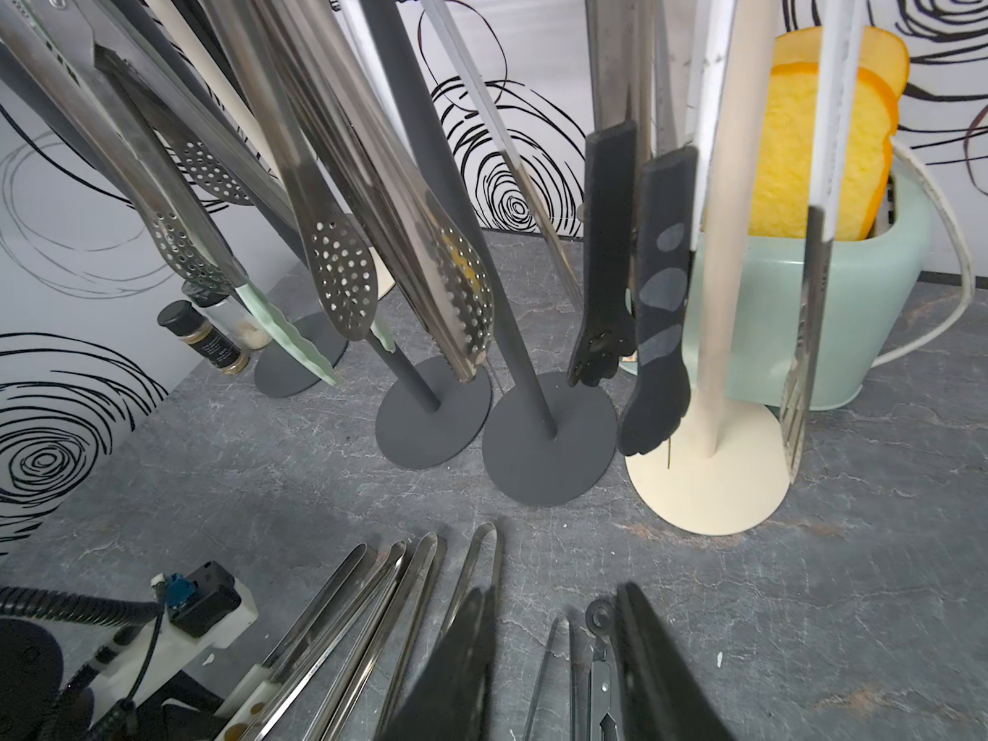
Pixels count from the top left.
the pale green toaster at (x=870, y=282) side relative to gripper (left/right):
right
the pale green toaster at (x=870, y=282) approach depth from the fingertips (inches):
8
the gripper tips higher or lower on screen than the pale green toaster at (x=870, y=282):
lower
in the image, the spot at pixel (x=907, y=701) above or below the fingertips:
below
